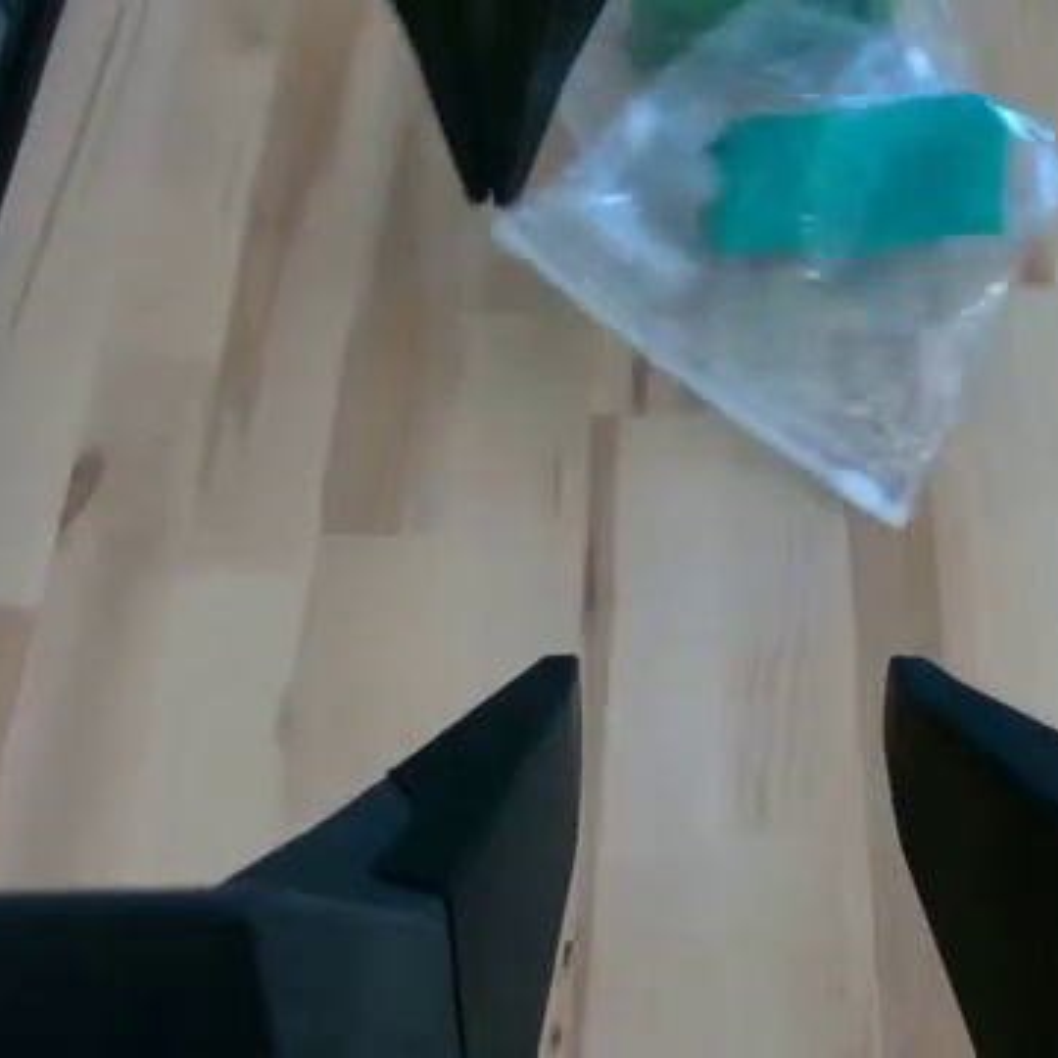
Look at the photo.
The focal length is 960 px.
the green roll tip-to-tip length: 4.3 inches
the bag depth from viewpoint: 14.1 inches
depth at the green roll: 14.2 inches
